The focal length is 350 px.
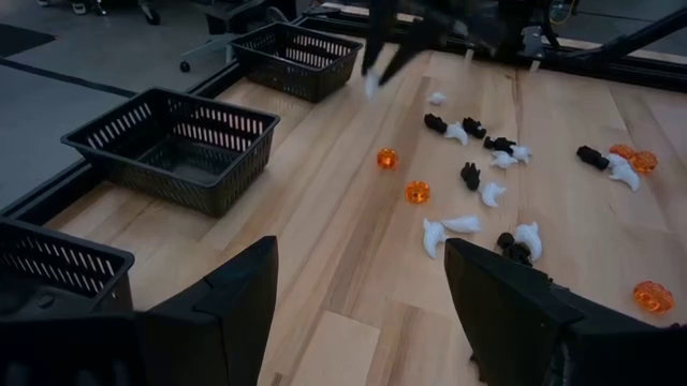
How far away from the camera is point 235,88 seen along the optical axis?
1.578ft

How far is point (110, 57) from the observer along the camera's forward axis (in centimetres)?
249.4

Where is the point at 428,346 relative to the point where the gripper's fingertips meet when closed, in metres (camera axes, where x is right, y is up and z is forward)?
(0.045, -0.082, 0.122)

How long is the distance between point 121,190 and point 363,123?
268mm

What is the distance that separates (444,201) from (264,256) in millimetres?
274

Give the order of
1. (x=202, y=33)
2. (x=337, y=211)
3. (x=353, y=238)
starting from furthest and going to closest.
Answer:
(x=202, y=33), (x=337, y=211), (x=353, y=238)

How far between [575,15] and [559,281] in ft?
13.732

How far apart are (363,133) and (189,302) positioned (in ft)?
1.205

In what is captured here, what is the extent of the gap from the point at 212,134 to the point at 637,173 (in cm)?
46.7

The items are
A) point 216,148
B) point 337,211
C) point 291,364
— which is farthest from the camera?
point 216,148

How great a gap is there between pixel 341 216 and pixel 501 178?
17.9 centimetres

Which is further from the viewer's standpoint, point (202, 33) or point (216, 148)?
point (202, 33)

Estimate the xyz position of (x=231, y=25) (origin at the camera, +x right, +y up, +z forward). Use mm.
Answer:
(-789, 1179, 2378)

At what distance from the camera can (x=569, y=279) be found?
275mm

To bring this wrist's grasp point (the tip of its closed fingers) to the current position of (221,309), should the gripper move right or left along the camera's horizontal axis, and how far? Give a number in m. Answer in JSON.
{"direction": "left", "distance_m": 0.033}

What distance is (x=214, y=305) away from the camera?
0.063 metres

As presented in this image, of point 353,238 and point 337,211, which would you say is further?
point 337,211

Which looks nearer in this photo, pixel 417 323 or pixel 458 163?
pixel 417 323

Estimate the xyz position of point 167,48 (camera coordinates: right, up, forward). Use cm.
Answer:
(-136.9, 113.6, 265.4)

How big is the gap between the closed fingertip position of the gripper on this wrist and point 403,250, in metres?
0.186

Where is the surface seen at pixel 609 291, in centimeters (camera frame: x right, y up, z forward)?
(20.6, -7.4, 26.9)

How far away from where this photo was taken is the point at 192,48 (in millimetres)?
2669

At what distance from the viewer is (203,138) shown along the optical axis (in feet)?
1.227

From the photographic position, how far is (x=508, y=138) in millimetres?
421

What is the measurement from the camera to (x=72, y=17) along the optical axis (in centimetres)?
303.1

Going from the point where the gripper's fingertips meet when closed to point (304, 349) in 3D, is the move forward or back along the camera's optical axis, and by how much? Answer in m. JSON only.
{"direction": "forward", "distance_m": 0.117}

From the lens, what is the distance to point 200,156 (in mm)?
369
